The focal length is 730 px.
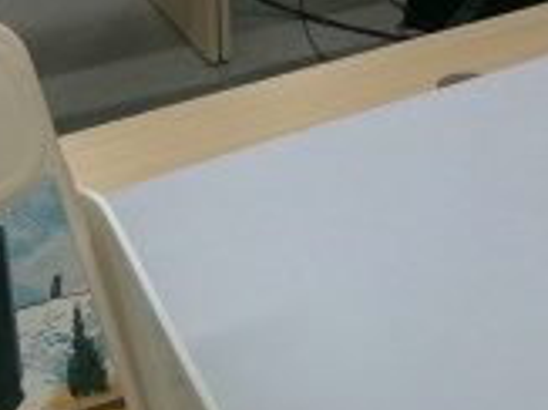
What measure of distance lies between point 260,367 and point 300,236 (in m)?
0.086

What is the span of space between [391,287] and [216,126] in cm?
19.5

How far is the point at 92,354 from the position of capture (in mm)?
242

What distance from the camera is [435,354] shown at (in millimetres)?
317

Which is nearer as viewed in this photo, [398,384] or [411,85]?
[398,384]

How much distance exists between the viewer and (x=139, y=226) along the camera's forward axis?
379 millimetres

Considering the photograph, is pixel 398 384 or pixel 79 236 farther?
pixel 398 384

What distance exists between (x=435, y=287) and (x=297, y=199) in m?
0.091

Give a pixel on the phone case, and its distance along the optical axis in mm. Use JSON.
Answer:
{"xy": [75, 388], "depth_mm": 240}

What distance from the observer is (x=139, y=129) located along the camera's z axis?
49.0cm

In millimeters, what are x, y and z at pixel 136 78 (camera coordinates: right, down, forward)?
(-347, -317, 1838)

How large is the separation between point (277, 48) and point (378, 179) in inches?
61.63

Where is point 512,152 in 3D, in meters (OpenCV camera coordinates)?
(0.142, -0.031, 0.435)

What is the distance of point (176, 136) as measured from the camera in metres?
0.482

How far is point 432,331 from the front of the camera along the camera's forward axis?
0.327 metres

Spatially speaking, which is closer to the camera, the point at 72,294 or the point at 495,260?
the point at 72,294

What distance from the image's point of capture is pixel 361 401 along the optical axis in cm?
29.7

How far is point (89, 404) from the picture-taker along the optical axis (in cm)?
24.3
